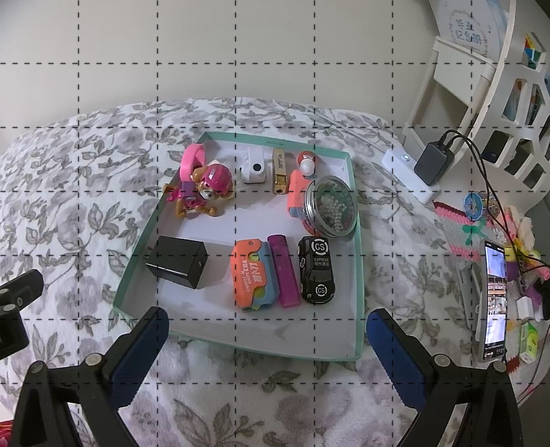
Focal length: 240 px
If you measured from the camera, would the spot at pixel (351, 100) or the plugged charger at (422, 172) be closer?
the plugged charger at (422, 172)
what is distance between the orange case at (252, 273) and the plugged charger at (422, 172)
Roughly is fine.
32 cm
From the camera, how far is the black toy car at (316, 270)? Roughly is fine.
22 cm
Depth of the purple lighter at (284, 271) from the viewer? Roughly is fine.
24 cm
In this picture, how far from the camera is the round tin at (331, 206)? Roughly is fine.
26 cm
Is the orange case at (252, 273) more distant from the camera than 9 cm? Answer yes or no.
yes
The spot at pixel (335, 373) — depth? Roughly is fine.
19 cm
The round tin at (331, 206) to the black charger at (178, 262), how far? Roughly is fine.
17 cm
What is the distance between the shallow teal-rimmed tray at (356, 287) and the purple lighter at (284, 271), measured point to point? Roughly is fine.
8 cm
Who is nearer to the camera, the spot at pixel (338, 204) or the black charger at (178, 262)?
the black charger at (178, 262)
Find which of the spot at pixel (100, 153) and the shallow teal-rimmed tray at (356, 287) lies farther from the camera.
the spot at pixel (100, 153)
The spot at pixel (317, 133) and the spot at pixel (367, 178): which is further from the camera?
the spot at pixel (317, 133)
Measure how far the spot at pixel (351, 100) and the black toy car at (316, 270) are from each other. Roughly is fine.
49 cm
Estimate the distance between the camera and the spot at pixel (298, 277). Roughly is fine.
24 cm
